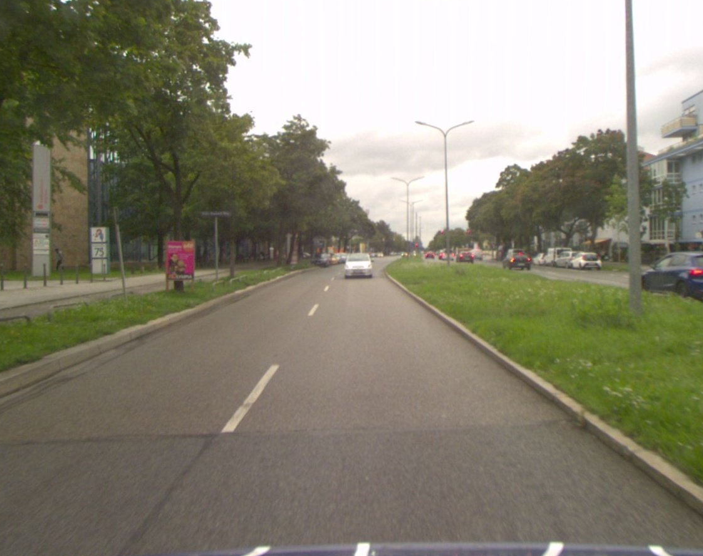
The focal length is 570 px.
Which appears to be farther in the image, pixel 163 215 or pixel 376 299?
pixel 163 215

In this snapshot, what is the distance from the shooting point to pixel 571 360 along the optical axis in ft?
23.8

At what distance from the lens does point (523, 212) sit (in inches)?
2516

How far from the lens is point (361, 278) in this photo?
33317 mm

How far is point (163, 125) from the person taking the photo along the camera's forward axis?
1813 cm

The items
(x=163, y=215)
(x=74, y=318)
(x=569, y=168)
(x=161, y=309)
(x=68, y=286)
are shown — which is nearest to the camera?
(x=74, y=318)

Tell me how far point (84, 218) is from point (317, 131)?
22697 millimetres

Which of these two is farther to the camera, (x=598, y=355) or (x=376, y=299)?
(x=376, y=299)

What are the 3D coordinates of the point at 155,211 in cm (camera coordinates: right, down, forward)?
(-1391, -476, 4074)

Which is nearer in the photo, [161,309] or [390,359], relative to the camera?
[390,359]

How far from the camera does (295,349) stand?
33.3 ft

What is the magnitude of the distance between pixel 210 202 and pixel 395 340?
670 inches

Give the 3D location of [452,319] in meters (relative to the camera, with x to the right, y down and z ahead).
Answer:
(2.22, 0.89, 12.51)

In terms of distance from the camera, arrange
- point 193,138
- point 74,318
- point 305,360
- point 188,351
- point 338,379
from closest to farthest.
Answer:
point 338,379 < point 305,360 < point 188,351 < point 74,318 < point 193,138

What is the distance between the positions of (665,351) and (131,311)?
10.8m

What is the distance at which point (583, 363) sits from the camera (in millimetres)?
7118

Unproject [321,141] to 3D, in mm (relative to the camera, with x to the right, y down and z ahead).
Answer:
(-2549, -12130, 50502)

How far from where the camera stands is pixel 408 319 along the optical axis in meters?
13.9

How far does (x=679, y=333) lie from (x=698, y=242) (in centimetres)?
4682

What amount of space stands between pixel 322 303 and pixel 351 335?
7.31 meters

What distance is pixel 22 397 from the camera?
23.9 feet

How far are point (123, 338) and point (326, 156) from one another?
1651 inches

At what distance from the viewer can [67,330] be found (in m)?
11.4
